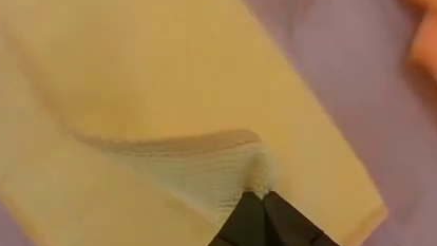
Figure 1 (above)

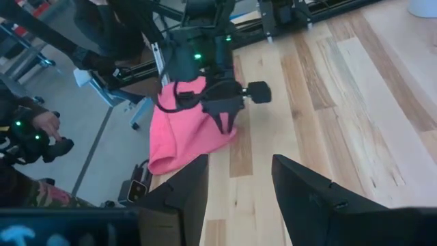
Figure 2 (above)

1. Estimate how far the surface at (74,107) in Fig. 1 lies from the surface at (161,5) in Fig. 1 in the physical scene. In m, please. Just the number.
0.075
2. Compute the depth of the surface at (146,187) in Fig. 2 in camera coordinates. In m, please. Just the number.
0.469
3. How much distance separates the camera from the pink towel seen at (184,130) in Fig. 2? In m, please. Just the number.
0.530
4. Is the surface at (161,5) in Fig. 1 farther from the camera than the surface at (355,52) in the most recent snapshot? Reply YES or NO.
NO
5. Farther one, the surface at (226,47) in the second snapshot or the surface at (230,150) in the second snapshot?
surface at (230,150) in the second snapshot
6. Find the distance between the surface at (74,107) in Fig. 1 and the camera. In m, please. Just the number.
0.194
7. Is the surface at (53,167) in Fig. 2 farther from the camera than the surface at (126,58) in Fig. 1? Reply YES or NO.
YES
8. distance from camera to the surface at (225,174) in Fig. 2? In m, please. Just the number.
0.429
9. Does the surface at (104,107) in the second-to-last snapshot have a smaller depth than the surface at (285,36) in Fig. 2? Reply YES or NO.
YES
